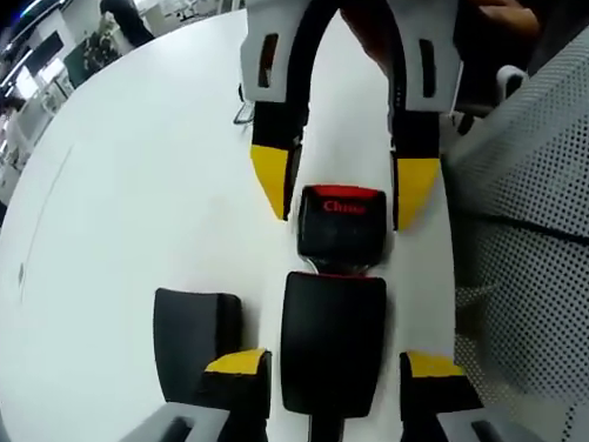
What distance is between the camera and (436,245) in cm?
14.3

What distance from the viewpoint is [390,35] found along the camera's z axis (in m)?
0.086

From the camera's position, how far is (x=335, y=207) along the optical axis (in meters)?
0.133

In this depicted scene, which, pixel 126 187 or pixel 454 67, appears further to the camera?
pixel 126 187

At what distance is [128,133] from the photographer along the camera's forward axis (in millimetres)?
254

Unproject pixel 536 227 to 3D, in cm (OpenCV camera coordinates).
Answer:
(13.7, 0.2, 9.2)

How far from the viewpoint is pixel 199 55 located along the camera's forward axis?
12.45 inches

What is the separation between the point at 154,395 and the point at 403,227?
0.681 feet

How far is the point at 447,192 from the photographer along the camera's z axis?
172 mm

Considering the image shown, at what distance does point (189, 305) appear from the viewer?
0.120 meters

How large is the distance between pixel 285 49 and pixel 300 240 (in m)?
0.100

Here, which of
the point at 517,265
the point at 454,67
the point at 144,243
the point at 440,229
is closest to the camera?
the point at 454,67

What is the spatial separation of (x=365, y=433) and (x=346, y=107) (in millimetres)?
250

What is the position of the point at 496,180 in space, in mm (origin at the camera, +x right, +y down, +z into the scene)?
(135, -30, 127)

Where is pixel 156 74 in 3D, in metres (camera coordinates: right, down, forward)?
(-0.241, -0.245, 0.321)

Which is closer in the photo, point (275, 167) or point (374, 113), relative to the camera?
point (275, 167)

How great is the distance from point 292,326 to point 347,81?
232mm

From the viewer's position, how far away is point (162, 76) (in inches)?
12.12

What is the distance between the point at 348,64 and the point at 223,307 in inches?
10.74

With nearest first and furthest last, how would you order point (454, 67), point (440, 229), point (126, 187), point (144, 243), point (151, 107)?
point (454, 67)
point (440, 229)
point (144, 243)
point (126, 187)
point (151, 107)

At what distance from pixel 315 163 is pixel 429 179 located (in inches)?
3.61

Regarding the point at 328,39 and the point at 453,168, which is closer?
the point at 453,168

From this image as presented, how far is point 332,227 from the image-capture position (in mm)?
131
